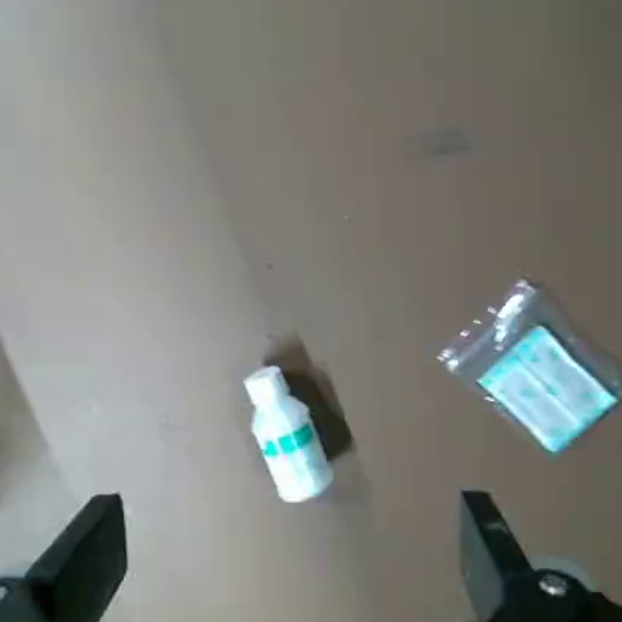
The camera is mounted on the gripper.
Distance the end effector must still advance to draw even with the disinfectant at (x=285, y=436)?
0.269m
Should the hand be moved left or right to match up with the disinfectant at (x=285, y=436)?
Left
